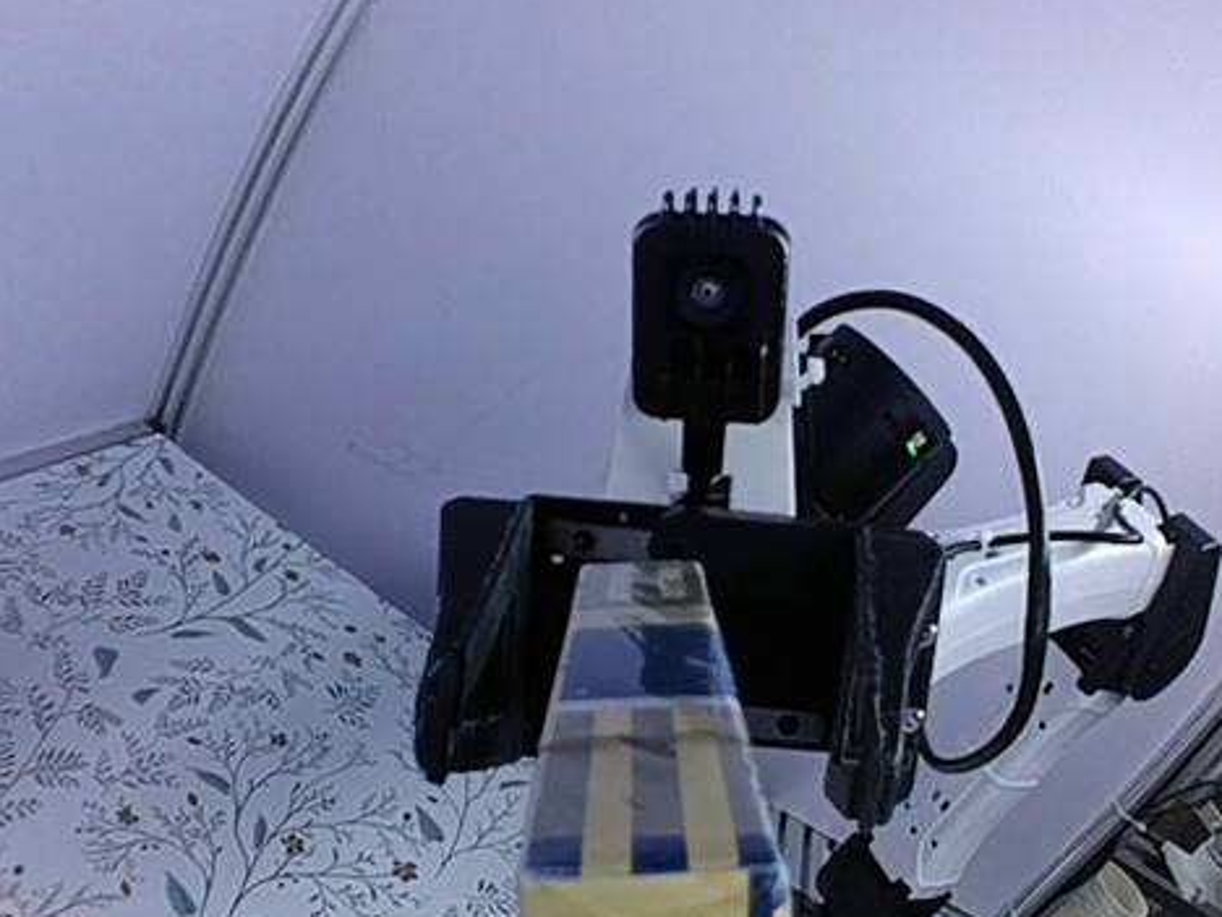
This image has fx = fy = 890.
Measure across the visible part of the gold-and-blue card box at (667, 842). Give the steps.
Actual span ≈ 1.9 cm
Endpoints: (526, 849), (774, 838)
Span in pixels = √((774 − 526)² + (849 − 838)²) = 248 px
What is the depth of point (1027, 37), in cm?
61.7
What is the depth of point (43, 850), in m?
0.378
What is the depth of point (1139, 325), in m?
0.662
